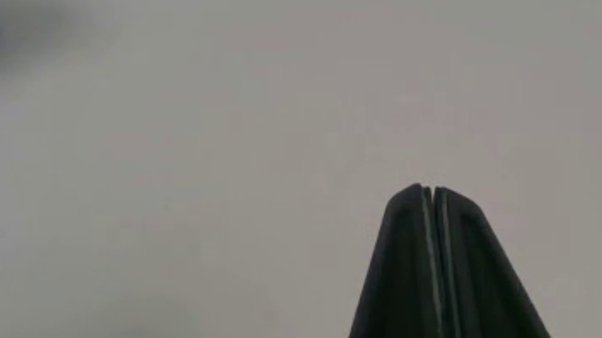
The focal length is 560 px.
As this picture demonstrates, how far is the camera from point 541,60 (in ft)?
1.637

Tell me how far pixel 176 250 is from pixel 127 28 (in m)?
0.277

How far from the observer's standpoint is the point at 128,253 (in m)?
0.378

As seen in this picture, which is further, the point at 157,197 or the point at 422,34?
the point at 422,34

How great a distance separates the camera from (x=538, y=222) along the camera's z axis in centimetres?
36.9

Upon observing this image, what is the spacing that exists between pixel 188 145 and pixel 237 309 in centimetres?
15.5

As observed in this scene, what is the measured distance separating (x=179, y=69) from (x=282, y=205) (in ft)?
0.620

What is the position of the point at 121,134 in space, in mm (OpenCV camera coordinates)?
(-135, -25, 461)

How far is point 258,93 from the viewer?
0.492 m

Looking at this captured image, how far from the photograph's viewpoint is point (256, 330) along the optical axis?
0.330 meters

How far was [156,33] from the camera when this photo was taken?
0.561 metres

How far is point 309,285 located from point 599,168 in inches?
9.41

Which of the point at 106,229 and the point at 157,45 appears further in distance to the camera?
the point at 157,45

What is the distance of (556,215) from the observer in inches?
14.61

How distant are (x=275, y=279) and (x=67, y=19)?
365mm

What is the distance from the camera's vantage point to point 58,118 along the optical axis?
0.476 metres

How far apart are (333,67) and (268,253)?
21.1 centimetres

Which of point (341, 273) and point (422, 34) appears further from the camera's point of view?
point (422, 34)

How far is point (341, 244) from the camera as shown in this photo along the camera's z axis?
1.212ft

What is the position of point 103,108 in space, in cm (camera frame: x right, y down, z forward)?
(-15.5, -4.7, 48.3)

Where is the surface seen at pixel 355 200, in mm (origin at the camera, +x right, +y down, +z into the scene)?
(39, 23, 397)
